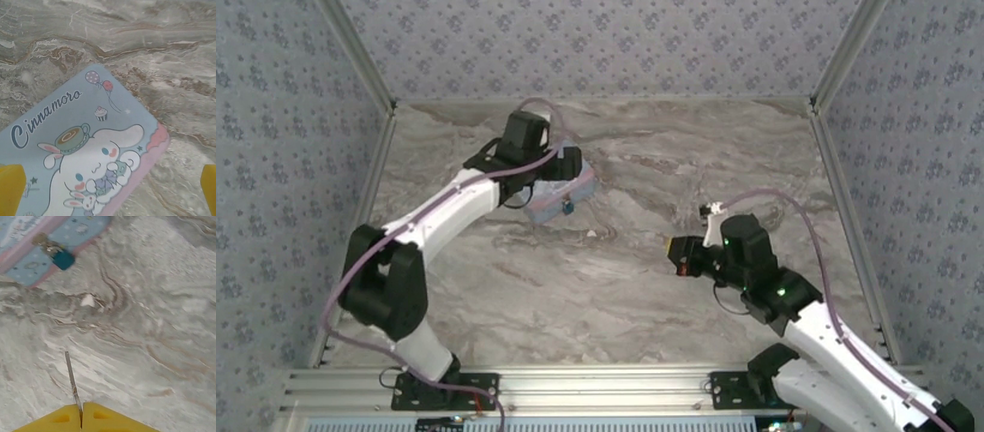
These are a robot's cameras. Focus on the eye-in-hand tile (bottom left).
1. Please give distance of the point at <155, 308> from the small pale fleck at <88, 301>. Roughly is fine.
approx. 9 centimetres
2. How far is the small pale fleck at <88, 301> from where the picture was taken? Roughly is fine.
approx. 33 centimetres
3. Estimate the depth separation of the teal padlock at <62, 260> relative to the point at <192, 295>. Roughly is fine.
approx. 9 centimetres
4. the camera and the point at <155, 308> less than 45 centimetres apart?
yes
